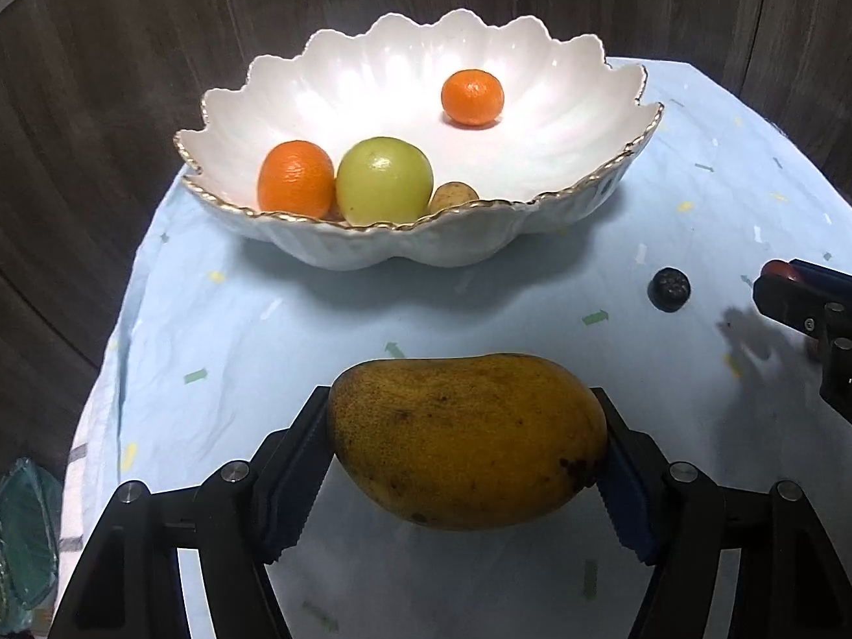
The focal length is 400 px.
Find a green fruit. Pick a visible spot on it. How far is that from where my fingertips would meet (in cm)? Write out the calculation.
Where the fingertips would meet: at (458, 393), depth ≈ 13.1 cm
Green fruit: at (384, 181), depth ≈ 17.1 cm
Ahead = object depth − fingertip depth = 17.1 − 13.1 = 4.0 cm
Right of the fingertips ≈ -3.3 cm
Down from the fingertips ≈ -8.3 cm
Straight-line distance = √(ahead² + right² + down²) = √(4.0² + (-3.3)² + (-8.3)²) = 9.8 cm
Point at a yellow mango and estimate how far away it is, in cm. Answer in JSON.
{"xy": [468, 440], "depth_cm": 8.3}
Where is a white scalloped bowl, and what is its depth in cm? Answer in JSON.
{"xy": [554, 225], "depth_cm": 16.3}
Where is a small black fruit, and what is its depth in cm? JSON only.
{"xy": [669, 290], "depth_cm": 17.1}
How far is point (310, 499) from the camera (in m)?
0.084
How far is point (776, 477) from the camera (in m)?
0.115
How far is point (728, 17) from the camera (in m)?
0.308
